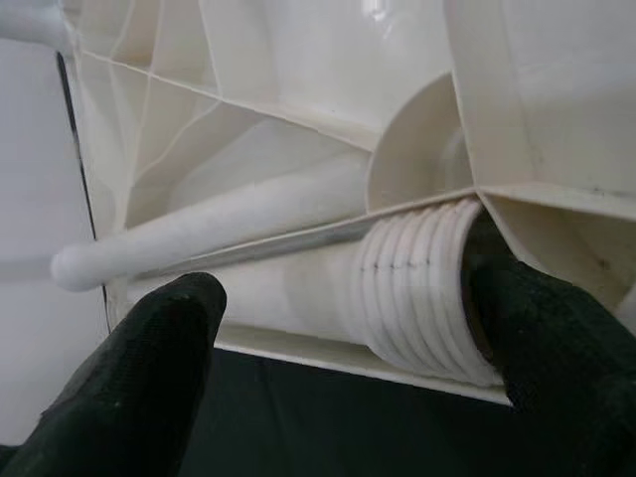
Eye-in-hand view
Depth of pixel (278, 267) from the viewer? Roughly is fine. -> around 16 cm
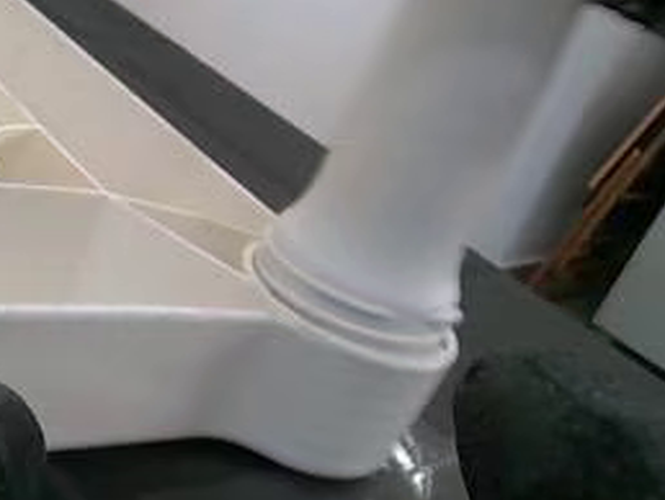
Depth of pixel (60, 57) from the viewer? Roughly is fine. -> around 34 cm
